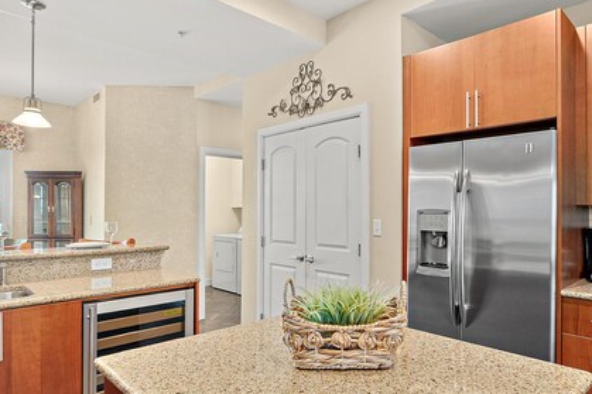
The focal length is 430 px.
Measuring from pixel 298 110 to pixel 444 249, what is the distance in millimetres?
1810

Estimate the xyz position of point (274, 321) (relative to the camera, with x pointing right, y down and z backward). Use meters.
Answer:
(-0.07, 0.46, -1.59)

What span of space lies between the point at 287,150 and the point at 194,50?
1.09 meters

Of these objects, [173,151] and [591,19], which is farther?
[173,151]

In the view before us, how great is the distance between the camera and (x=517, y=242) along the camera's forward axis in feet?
6.85

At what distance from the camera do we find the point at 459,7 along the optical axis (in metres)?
2.77

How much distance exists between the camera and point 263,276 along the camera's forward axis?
3943 mm

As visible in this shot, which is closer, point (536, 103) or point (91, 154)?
point (536, 103)

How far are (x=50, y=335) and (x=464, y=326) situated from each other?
2.13m

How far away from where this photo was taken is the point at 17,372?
7.03 feet

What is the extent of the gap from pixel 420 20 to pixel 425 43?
18 cm

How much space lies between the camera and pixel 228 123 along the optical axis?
18.6ft

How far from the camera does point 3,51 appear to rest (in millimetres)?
4382

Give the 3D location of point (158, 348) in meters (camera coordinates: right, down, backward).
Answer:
(-0.39, 0.45, -1.30)

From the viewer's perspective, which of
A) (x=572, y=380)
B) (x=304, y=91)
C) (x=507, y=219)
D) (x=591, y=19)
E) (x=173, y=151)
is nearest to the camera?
(x=572, y=380)

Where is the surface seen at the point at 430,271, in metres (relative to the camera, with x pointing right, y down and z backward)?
(0.82, 0.45, -2.49)

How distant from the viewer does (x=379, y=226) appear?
9.73ft

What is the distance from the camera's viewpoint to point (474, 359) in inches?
42.9

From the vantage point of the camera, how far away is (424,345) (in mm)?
1221

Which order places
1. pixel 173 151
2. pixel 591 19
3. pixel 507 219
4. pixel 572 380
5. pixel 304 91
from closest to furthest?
1. pixel 572 380
2. pixel 507 219
3. pixel 591 19
4. pixel 304 91
5. pixel 173 151

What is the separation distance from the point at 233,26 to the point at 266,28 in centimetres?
23

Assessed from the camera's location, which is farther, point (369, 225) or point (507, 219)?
point (369, 225)

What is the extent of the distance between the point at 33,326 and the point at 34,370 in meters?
0.21
